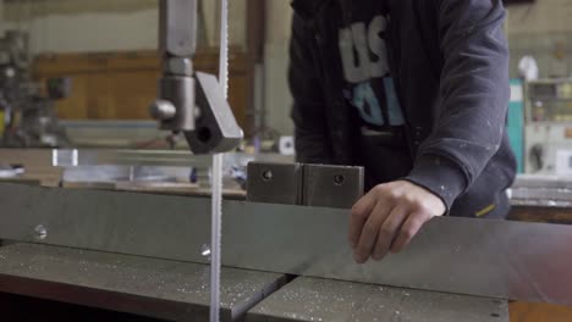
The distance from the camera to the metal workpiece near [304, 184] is 1084 millimetres.
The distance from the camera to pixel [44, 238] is 1137 millimetres.
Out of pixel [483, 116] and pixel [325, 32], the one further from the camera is pixel [325, 32].
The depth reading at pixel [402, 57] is 1239 millimetres.
